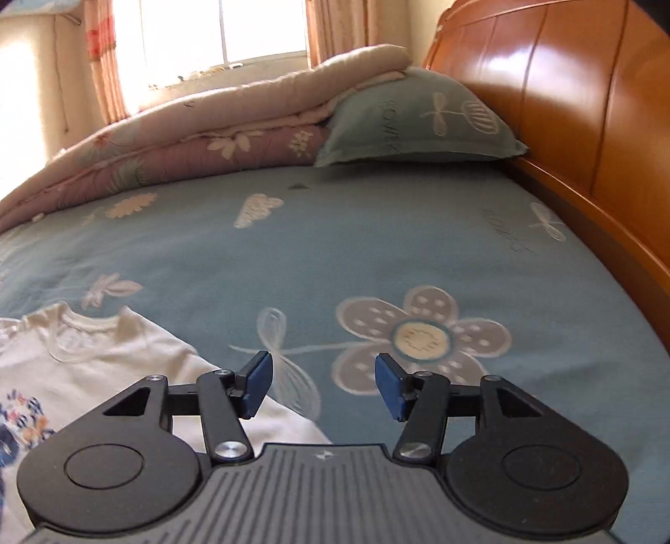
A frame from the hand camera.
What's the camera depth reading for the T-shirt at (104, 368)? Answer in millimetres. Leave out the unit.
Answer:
245
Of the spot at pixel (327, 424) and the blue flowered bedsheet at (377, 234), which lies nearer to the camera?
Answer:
spot at pixel (327, 424)
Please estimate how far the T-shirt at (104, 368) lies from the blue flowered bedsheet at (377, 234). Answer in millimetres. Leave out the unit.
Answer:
362
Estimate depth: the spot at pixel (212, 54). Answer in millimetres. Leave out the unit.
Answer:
1794
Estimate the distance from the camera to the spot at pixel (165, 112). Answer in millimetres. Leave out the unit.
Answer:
660
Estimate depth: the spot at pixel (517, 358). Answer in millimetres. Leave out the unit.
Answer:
223
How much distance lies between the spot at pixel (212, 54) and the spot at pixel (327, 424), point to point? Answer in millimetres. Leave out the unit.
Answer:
2631
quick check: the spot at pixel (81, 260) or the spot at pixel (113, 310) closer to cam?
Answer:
spot at pixel (113, 310)
